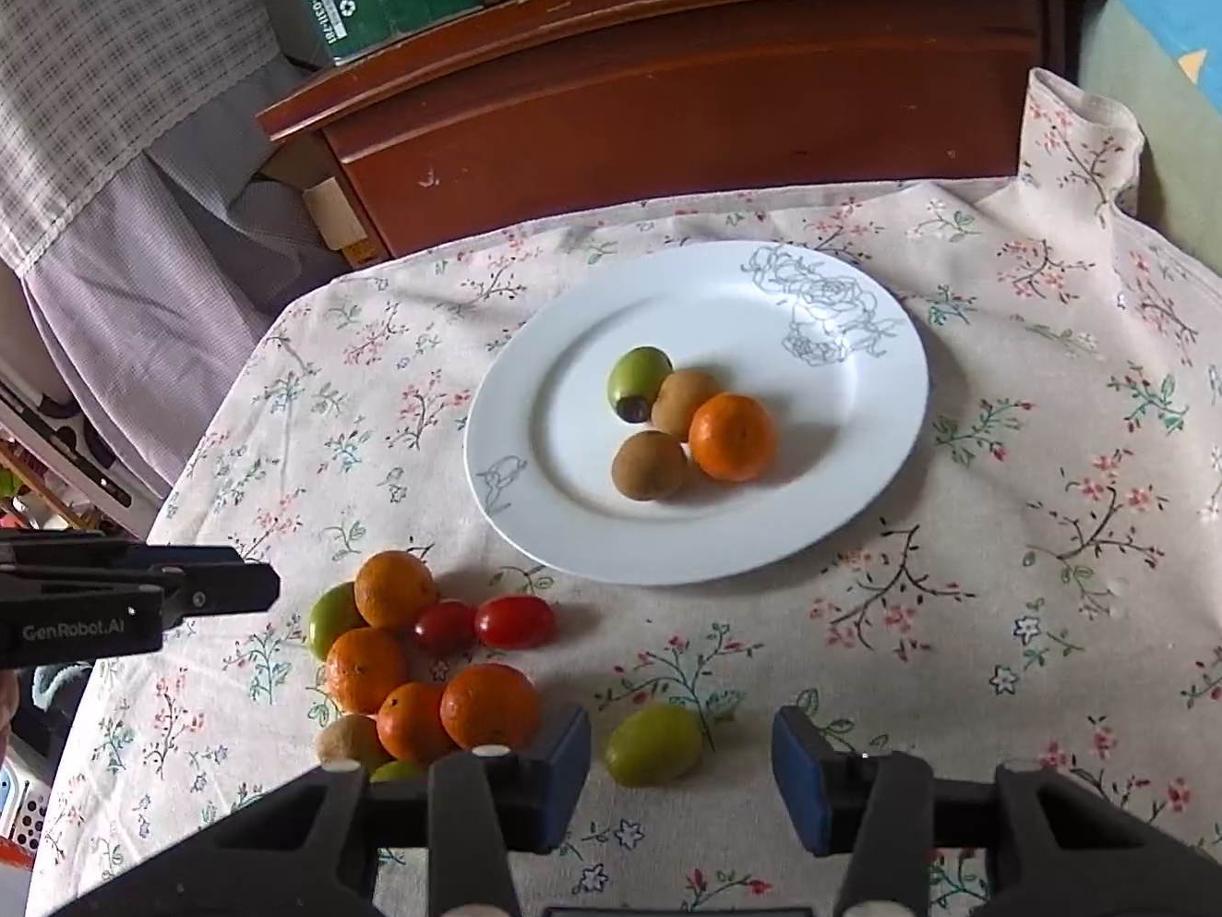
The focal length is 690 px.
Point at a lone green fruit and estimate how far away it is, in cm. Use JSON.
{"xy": [654, 744], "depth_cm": 20.1}
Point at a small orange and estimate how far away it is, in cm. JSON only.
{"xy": [733, 438], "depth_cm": 24.6}
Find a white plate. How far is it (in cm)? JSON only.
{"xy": [871, 456], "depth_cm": 24.8}
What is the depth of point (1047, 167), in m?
0.270
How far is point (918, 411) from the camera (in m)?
0.250
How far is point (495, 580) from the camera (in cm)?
27.3
